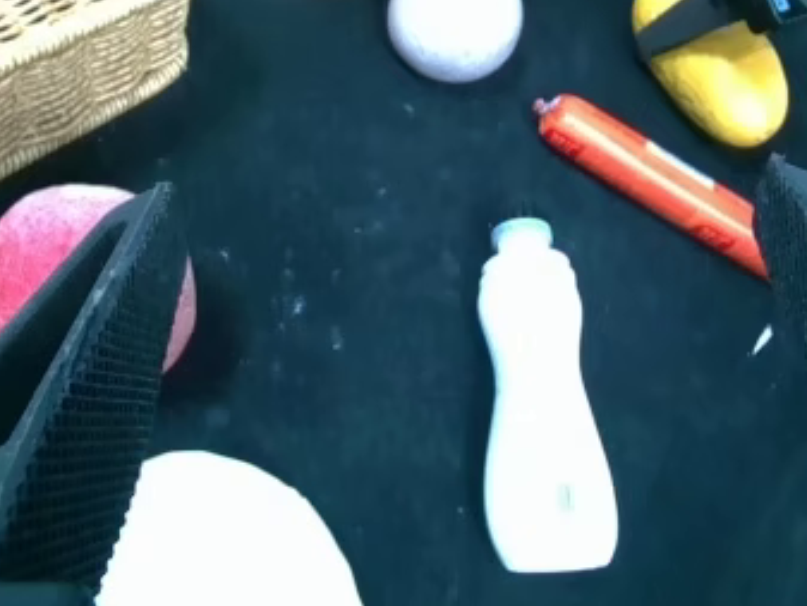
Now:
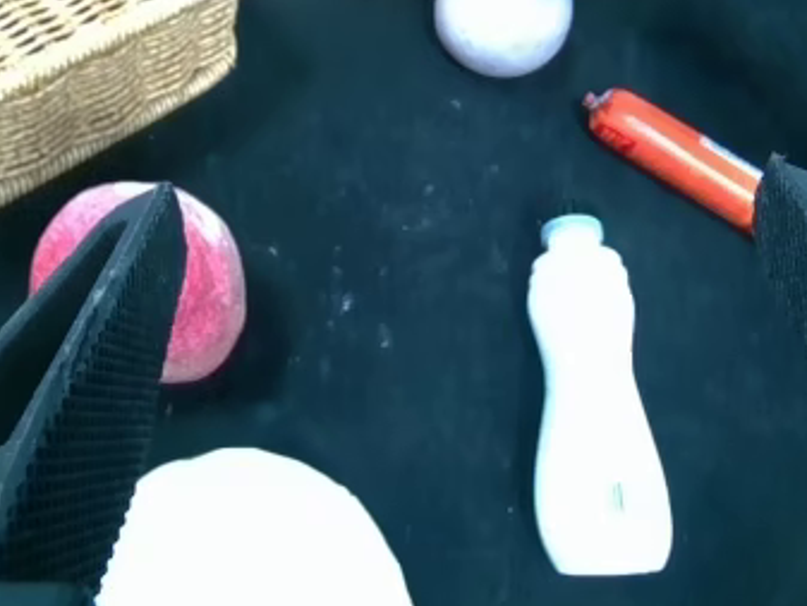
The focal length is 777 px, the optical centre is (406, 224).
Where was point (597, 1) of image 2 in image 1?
[546, 9]
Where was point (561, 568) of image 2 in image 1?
[510, 566]
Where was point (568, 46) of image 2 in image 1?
[518, 53]
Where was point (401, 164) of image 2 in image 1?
[353, 167]
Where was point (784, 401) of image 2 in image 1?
[727, 399]
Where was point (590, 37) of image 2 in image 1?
[539, 44]
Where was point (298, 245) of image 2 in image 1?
[249, 248]
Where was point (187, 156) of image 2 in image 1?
[137, 159]
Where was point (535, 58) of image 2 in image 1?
[486, 64]
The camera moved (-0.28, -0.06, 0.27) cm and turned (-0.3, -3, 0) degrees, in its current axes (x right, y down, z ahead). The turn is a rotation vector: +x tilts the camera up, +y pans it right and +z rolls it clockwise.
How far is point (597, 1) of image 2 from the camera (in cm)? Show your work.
Same point in image 1: (546, 9)
Lens distortion: small
Corrected for the turn = (546, 9) rotated by (0.3, 3, 0) degrees = (589, 2)
Disparity in x = 589 - 597 = -8 px, too small to triangulate
Depth by eye ≈ 43.6 cm
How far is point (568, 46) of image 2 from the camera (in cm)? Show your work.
Same point in image 1: (518, 53)
Lens distortion: small
Corrected for the turn = (518, 53) rotated by (0.3, 3, 0) degrees = (560, 47)
Disparity in x = 560 - 568 = -8 px, too small to triangulate
Depth by eye ≈ 41.2 cm
